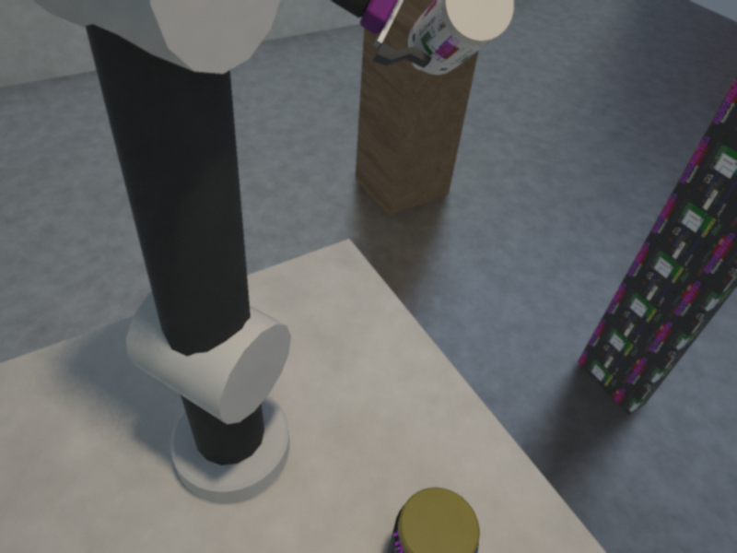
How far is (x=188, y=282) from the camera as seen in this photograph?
394 mm

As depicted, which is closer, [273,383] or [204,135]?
[204,135]

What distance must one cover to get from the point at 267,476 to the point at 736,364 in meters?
1.92

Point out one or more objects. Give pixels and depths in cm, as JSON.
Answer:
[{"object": "bottle", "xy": [458, 30], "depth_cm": 55.6}]

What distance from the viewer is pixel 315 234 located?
2.27 meters

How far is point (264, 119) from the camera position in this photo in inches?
110.46

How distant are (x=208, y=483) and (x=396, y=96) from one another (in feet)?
5.52

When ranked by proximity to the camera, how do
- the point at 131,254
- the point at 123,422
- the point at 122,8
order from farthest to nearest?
the point at 131,254, the point at 123,422, the point at 122,8

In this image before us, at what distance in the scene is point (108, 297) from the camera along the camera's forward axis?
1.98 meters

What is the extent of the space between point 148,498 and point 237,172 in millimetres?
391

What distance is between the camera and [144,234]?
37.4 centimetres

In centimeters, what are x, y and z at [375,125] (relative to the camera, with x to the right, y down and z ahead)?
(2.6, -57.3, 220.8)

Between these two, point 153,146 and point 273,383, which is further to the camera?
point 273,383

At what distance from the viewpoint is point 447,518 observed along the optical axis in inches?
19.31

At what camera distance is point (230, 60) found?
294 mm

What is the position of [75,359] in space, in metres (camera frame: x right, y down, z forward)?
(-0.353, 0.100, 0.697)

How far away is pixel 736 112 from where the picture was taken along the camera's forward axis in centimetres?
121.5

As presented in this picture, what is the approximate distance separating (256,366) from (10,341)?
171.3cm
